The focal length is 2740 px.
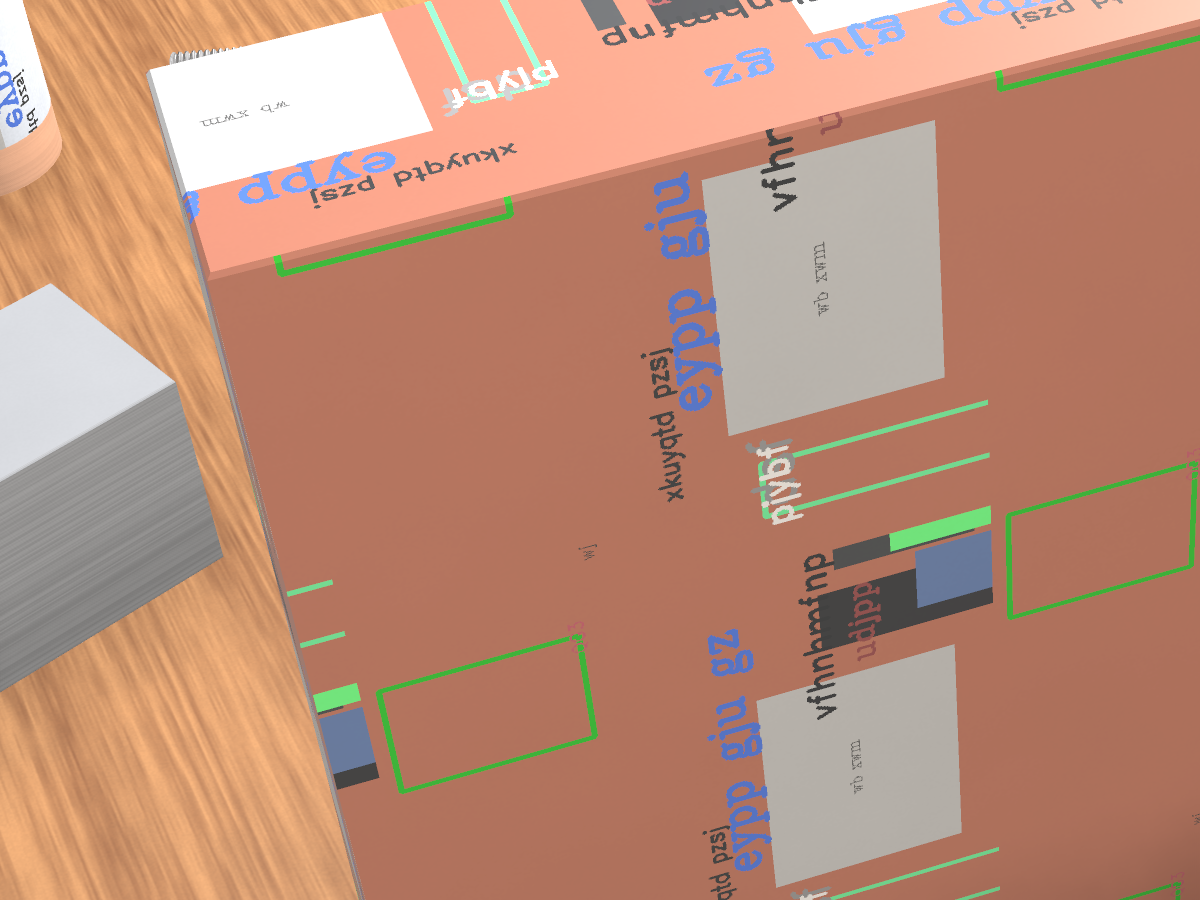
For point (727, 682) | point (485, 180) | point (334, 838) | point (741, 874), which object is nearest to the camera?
point (485, 180)

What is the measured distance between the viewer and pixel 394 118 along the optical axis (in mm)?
428

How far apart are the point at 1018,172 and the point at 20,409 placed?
0.291 m

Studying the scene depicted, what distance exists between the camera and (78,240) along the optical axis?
789mm

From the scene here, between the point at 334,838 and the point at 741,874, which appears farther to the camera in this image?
the point at 334,838

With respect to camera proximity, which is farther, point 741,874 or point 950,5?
point 741,874

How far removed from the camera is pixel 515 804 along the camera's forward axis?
48.8 centimetres

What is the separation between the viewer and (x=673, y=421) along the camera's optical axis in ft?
1.455

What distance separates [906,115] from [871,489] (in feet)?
0.243

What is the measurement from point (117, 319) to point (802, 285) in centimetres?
36.4

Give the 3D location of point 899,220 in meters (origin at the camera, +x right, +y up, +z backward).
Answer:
(0.047, 0.036, -0.431)

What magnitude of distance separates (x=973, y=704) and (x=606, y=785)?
70 mm

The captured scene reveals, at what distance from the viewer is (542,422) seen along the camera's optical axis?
1.430 feet

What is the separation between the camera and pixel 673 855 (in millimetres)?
508

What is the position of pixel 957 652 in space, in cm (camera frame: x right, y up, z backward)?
(6.5, -3.7, -49.6)

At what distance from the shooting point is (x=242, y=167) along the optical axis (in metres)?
0.422

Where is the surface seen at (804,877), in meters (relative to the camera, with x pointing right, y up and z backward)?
(0.039, -0.082, -0.522)

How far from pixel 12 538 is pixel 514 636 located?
20.6 centimetres

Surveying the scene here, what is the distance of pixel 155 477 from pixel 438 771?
0.196 meters

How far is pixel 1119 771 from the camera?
20.83 inches

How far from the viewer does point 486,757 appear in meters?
0.479

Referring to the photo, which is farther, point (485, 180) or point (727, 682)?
point (727, 682)

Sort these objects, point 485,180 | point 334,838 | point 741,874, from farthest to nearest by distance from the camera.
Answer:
point 334,838 > point 741,874 > point 485,180
